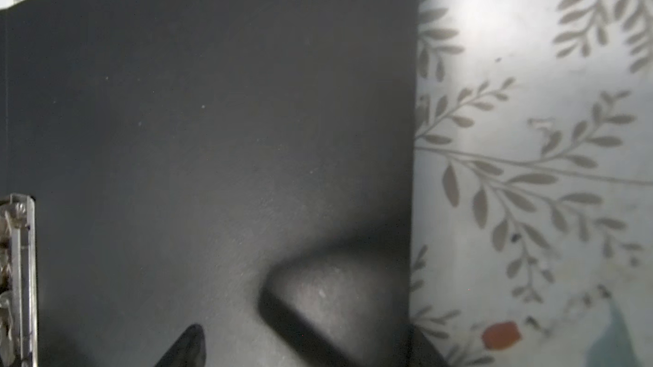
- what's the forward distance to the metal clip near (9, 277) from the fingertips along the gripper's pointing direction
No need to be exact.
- Around 7 centimetres to go.
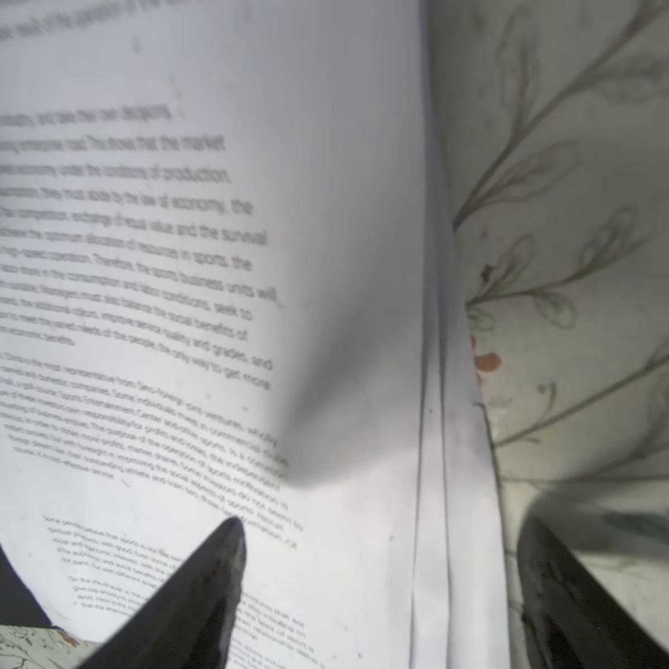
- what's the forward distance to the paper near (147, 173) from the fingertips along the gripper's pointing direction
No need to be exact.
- Around 3 centimetres to go.
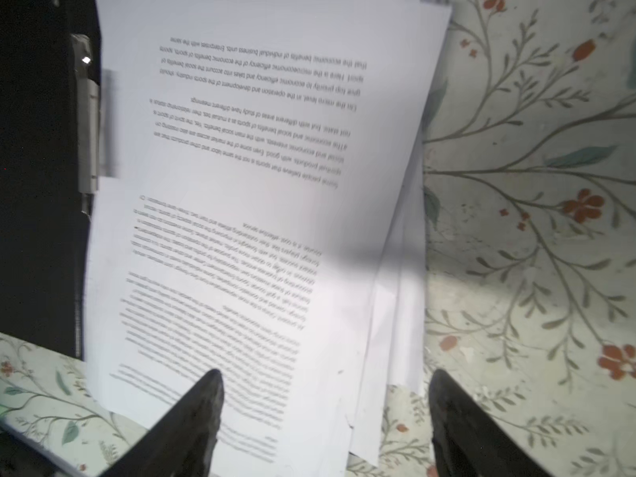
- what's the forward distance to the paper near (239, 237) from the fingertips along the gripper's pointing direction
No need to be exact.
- Around 10 centimetres to go.
